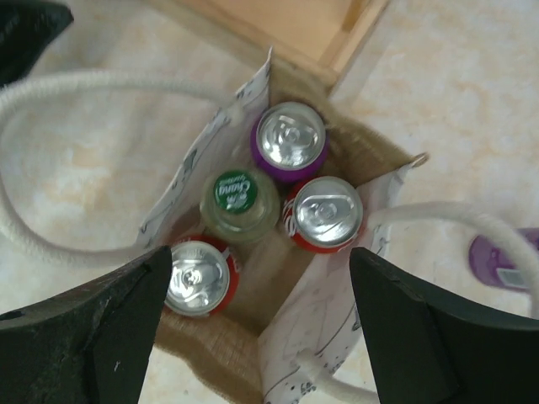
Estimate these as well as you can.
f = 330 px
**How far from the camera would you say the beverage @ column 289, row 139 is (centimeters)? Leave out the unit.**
26

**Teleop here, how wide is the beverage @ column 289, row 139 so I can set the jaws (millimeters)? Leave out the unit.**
62

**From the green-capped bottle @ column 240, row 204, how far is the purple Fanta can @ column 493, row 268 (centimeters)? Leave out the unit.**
28

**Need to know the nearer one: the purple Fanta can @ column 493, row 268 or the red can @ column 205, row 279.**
red can

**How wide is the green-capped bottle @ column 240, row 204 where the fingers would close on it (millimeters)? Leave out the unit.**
60

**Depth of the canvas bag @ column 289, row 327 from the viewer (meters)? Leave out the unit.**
0.29

